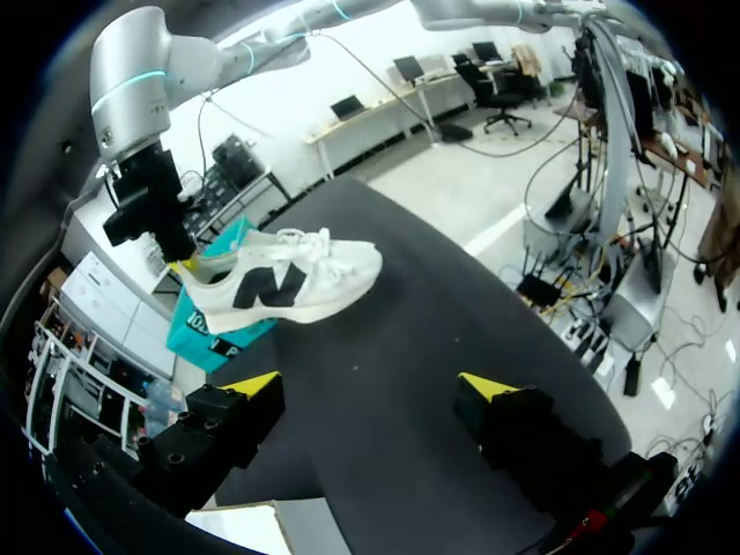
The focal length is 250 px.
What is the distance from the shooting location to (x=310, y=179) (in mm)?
3000

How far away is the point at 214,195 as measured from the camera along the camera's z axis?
2284 millimetres

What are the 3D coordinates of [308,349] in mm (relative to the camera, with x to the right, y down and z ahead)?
(-119, 125, 441)

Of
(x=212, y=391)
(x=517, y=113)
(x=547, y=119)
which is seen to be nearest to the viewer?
(x=212, y=391)

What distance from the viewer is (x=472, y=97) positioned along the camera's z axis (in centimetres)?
296.3

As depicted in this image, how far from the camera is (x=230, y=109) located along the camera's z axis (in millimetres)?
2005

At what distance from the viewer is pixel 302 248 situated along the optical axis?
30.2 centimetres

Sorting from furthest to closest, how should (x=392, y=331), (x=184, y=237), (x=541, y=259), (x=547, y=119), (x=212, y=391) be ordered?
(x=547, y=119) → (x=541, y=259) → (x=392, y=331) → (x=184, y=237) → (x=212, y=391)

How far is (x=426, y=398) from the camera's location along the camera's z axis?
0.969ft

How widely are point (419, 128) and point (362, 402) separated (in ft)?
12.540

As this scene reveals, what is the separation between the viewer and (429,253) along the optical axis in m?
0.456

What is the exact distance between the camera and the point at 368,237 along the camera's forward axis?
1.891 ft

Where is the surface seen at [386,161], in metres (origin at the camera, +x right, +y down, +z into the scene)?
(0.207, -1.579, 2.866)

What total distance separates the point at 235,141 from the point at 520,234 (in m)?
2.830

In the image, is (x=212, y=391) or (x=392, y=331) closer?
(x=212, y=391)

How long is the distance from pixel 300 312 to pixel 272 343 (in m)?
0.238

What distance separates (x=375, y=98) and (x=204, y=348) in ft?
11.132

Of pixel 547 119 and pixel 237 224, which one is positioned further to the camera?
pixel 547 119

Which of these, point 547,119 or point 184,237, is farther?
point 547,119

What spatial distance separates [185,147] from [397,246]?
10.429 ft

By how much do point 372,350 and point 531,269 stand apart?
3.245ft

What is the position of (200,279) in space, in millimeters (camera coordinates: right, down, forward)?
(-239, -6, 283)

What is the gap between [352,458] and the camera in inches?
10.94
